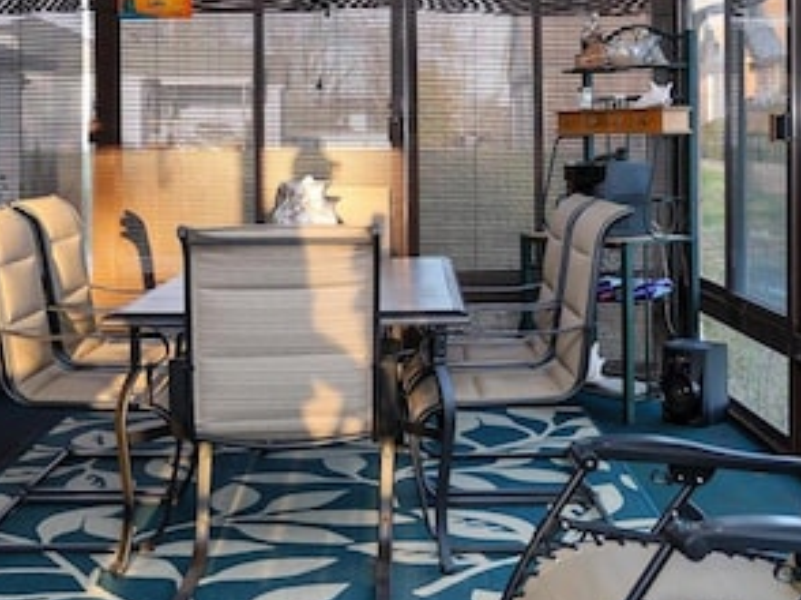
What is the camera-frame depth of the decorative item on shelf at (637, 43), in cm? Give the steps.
Edge pixels: (605, 45), (666, 45)
Actual size across the view ≈ 30.9 cm
Size in pixels = 666 - 605 = 61 px
Focal length ≈ 1590 px
Distance = focal length × actual size / size in pixels = 1590 × 30.9 / 61 = 805.4 cm
